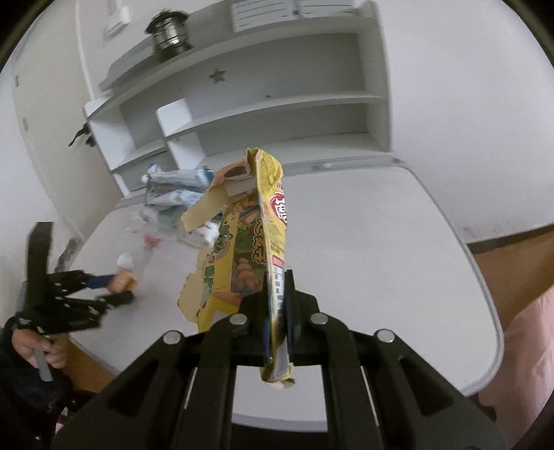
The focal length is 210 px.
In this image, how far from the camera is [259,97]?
0.472 m

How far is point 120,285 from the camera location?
0.704ft

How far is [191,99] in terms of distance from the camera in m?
0.477

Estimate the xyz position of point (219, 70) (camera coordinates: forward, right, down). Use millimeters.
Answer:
(424, -151, -403)

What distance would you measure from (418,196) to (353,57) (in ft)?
1.247

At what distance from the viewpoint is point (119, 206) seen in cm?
50.0

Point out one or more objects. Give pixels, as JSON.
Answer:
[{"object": "yellow snack box", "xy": [249, 242]}]

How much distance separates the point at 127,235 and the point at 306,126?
507 mm

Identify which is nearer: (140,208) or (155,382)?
(155,382)

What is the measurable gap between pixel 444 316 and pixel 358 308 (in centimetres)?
9.1

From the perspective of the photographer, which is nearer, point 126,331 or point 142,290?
point 126,331

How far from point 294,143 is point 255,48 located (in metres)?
0.279

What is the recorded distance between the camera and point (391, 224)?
0.247m

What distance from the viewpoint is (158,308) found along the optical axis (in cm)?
21.9

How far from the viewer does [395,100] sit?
445 millimetres

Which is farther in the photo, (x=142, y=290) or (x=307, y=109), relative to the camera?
(x=307, y=109)

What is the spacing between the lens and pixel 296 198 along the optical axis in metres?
0.329

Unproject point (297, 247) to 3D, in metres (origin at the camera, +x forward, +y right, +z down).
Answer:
(0.253, 0.023, 0.025)
